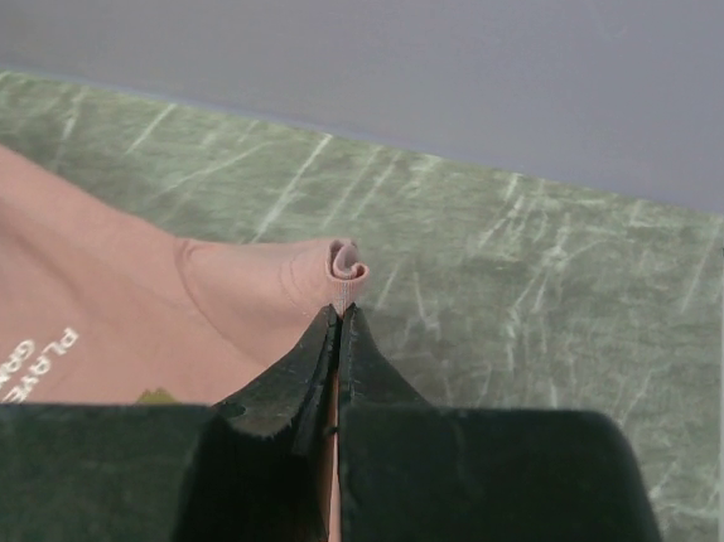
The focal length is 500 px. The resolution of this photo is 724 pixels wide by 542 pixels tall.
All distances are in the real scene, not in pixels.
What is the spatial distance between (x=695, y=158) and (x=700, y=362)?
14.4cm

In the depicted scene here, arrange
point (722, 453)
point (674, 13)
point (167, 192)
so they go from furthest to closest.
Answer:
point (167, 192) → point (722, 453) → point (674, 13)

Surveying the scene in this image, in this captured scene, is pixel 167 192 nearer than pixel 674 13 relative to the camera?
No

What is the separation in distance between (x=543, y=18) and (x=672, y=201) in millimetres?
205

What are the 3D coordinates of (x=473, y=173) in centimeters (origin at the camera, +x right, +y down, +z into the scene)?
(9.3, -8.1, 41.0)

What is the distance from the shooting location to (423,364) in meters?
0.36

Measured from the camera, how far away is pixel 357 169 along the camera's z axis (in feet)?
1.37

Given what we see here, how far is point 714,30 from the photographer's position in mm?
255

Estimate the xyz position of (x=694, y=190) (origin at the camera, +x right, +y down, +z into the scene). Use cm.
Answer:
(25.3, -6.1, 37.4)

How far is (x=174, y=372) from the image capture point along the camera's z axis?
34.6 centimetres

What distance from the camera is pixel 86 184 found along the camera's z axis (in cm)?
42.3

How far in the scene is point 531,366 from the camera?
35.6 cm

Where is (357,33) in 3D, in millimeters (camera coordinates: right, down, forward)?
(-3, -156, 321)

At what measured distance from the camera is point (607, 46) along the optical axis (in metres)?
0.28

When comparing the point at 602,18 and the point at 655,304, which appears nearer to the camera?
the point at 602,18

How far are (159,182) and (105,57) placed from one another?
120mm

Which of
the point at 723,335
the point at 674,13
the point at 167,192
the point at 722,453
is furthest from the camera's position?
the point at 167,192

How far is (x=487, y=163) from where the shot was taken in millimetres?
411

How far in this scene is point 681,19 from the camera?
254 millimetres

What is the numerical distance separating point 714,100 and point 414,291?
0.742 ft

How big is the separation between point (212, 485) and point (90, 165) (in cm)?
46.7

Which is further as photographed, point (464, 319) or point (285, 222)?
point (285, 222)

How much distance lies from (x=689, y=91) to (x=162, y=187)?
39.0cm
